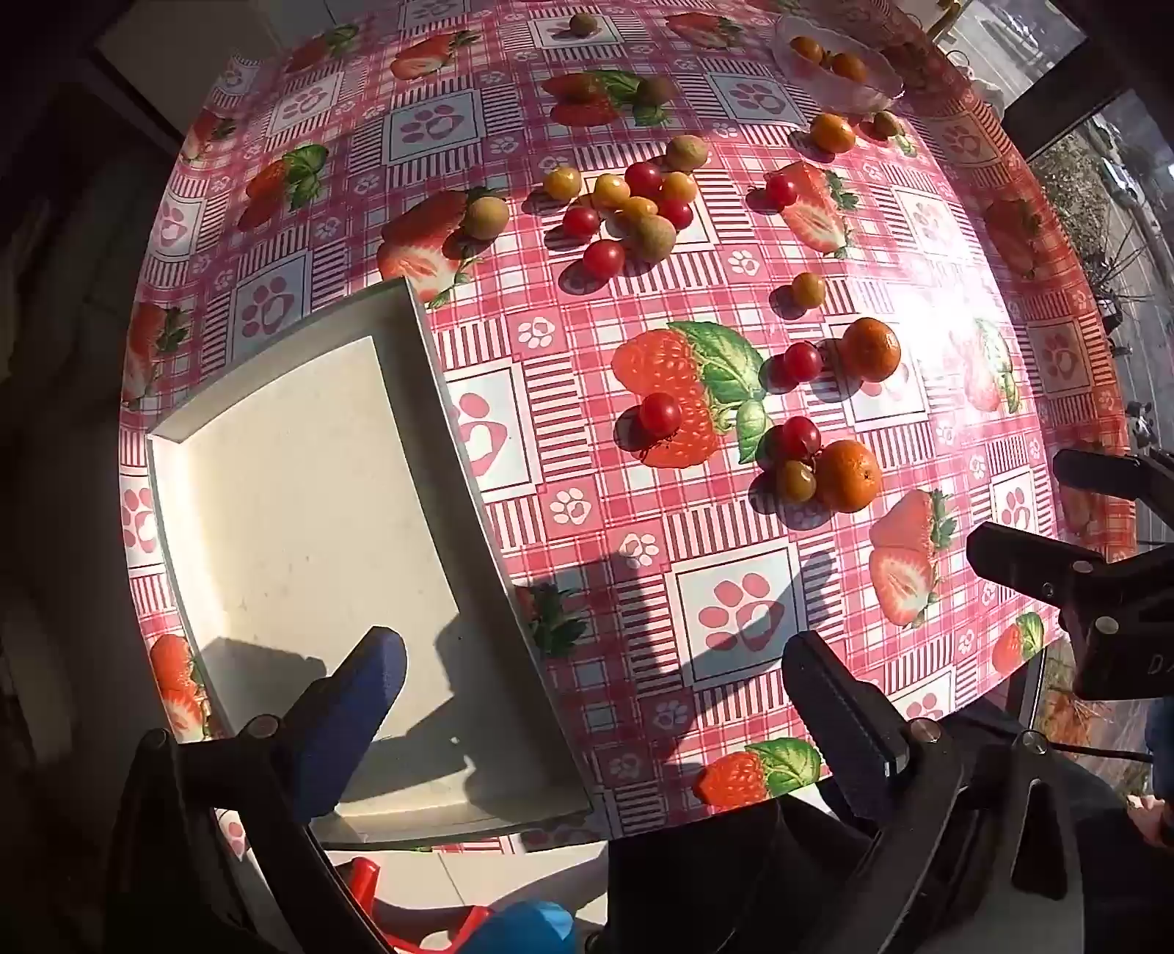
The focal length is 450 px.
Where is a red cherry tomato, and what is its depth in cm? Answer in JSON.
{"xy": [658, 412], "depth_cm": 21.6}
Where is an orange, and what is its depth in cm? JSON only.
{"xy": [845, 468], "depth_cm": 20.4}
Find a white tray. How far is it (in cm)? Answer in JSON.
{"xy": [320, 511], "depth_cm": 22.3}
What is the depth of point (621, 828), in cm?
22.7
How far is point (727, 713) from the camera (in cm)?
23.1
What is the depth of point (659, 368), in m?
0.233
